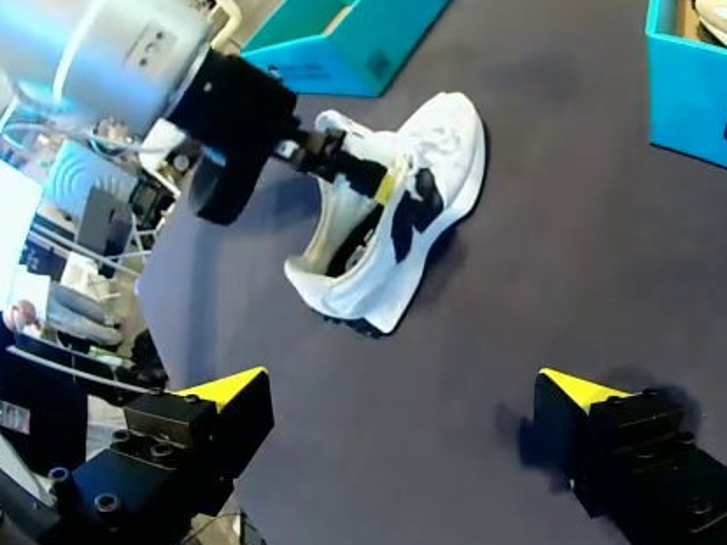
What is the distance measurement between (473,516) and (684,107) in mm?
407

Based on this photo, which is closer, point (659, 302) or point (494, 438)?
point (659, 302)

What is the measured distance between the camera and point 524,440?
10.79 inches

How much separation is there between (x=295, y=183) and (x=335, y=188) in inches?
9.66

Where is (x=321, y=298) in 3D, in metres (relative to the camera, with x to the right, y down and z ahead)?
(-0.038, 0.024, 0.334)

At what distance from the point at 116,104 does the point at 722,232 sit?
18.50 inches

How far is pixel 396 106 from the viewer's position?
1.671 feet

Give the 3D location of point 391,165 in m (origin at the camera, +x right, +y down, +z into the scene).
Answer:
(0.026, -0.101, 0.336)

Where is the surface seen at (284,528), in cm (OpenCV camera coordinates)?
(-11.1, 33.3, 38.9)

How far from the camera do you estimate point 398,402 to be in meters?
0.360

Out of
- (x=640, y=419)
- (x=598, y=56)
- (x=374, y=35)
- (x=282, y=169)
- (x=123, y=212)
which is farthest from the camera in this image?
(x=123, y=212)

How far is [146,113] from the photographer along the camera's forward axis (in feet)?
0.582

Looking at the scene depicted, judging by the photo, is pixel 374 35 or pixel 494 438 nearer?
pixel 494 438

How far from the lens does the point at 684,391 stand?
0.201 meters

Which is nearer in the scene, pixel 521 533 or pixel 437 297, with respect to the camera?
pixel 521 533

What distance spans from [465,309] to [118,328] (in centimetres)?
421.2

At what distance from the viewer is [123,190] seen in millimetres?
2817

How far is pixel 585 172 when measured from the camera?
310 millimetres

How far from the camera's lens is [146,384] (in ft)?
7.160

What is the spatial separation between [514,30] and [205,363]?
0.732 m

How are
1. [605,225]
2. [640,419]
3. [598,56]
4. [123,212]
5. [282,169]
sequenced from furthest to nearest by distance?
[123,212] → [282,169] → [598,56] → [605,225] → [640,419]

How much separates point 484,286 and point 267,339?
1.030ft

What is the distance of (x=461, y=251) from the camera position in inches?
14.60
